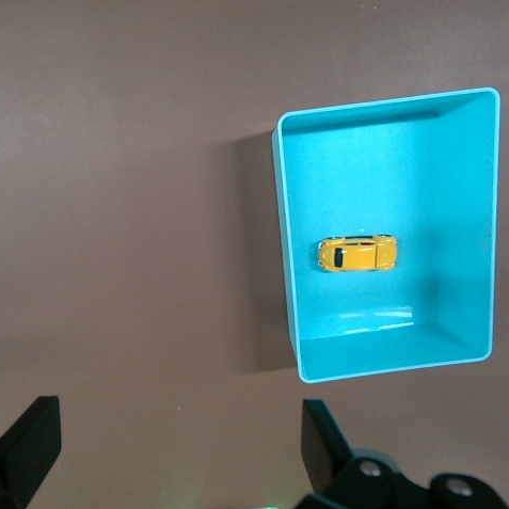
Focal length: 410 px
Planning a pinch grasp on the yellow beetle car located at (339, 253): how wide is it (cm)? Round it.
5 cm

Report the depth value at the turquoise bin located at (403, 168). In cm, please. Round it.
54 cm

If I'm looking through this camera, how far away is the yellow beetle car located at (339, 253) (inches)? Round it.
21 in

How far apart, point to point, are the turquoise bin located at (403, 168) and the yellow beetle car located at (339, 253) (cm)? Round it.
14 cm

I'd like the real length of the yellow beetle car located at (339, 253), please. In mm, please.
101 mm

